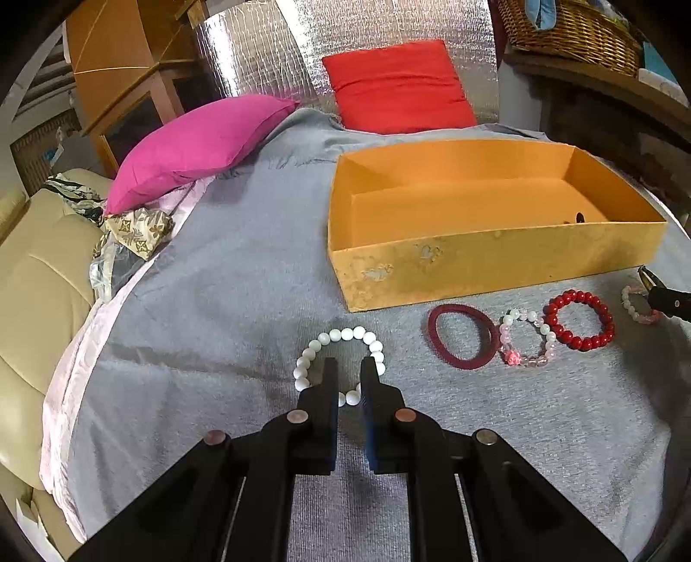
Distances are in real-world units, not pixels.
Prompt: what is distance between point (159, 427) and point (260, 265)
Roughly is fine.
Response: 20 cm

Prompt: What is the distance between the camera and point (159, 427)? Roughly is fine.
Response: 17 cm

Prompt: Estimate depth: point (450, 386). Roughly is fine.
Response: 15 cm

Prompt: What's the z-distance of point (530, 372) from the camera? Roughly is fine.
Response: 14 cm

Prompt: What's the camera's distance to point (385, 71)? Roughly is fine.
Response: 57 cm

Prompt: Give the 3D distance separating point (385, 71) and point (325, 86). Roughly is fine.
Response: 22 cm

Prompt: What's the distance to point (325, 86) from the camera position? Roughly is fine.
Response: 69 cm

Prompt: How far is point (347, 113) from where the picture was taken? Roughly is fine.
Response: 62 cm

